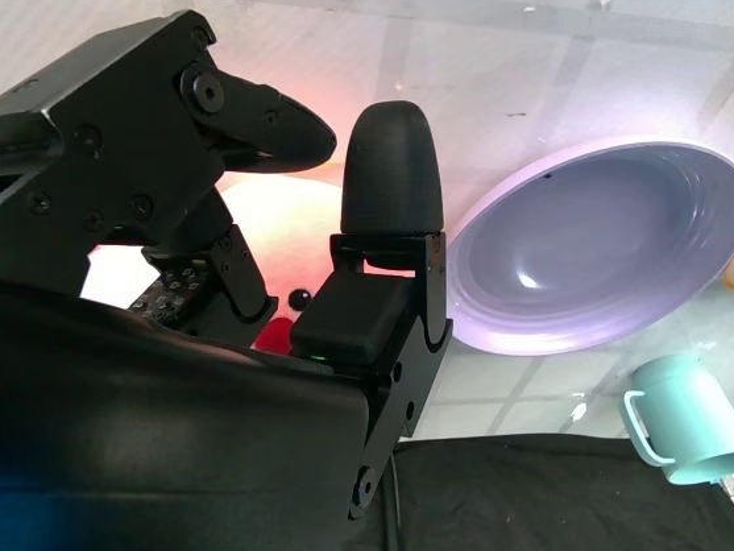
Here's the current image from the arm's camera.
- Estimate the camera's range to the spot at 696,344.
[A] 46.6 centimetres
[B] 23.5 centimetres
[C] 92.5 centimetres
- [A]
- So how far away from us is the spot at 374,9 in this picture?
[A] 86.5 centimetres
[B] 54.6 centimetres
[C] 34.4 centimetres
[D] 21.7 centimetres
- [D]
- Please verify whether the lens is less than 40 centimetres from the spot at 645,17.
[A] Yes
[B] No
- [A]
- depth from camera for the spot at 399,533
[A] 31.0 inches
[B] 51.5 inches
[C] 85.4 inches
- [A]
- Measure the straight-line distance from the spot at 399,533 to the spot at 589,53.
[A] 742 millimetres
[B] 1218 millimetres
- [A]
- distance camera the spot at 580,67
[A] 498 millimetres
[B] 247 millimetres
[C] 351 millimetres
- [B]
